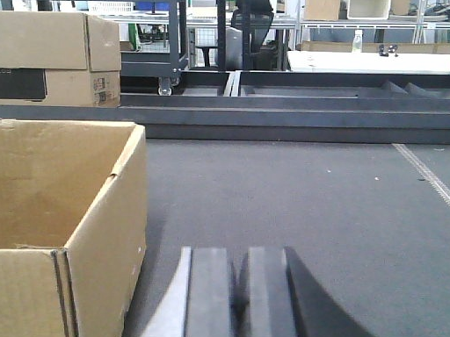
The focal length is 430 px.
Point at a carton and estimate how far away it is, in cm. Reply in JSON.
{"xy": [14, 57], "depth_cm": 101.9}
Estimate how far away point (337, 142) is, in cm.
102.6
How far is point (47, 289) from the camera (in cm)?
29.9
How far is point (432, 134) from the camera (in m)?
1.020
